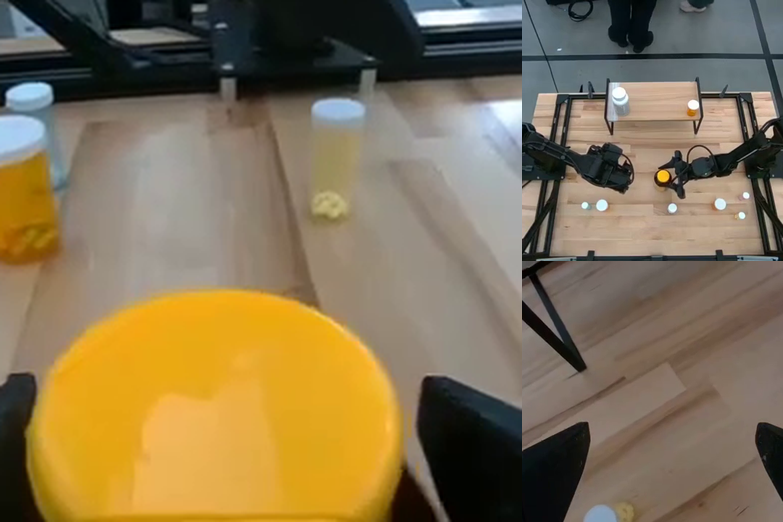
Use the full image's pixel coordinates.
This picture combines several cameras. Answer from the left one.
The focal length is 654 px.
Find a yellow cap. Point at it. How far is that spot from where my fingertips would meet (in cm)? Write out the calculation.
Where the fingertips would meet: pixel (242, 398), depth ~ 10.9 cm
Yellow cap: pixel (215, 450), depth ~ 7.5 cm
Forward = object depth - fingertip depth = 7.5 - 10.9 = -3.4 cm
Right of the fingertips ~ -0.6 cm
Down from the fingertips ~ 0.0 cm
Distance = sqrt(forward**2 + right**2 + down**2) = sqrt((-3.4)**2 + (-0.6)**2 + 0.0**2) = 3.5 cm
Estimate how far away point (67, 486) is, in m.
0.073
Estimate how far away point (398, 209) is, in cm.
36.7
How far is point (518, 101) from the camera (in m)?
0.470
